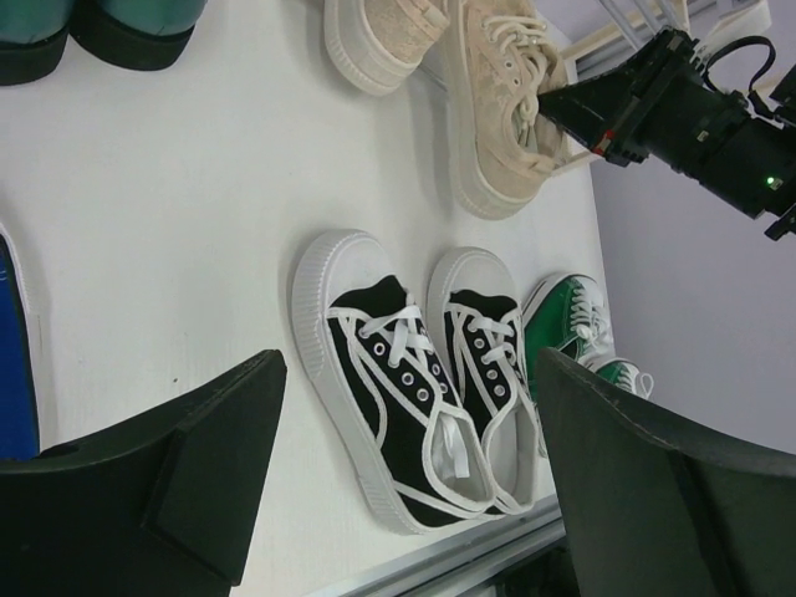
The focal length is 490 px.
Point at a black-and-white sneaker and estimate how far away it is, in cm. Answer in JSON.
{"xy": [377, 373], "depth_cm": 34.5}
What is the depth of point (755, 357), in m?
0.665
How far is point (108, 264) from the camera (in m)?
0.286
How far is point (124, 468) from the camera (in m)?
0.067
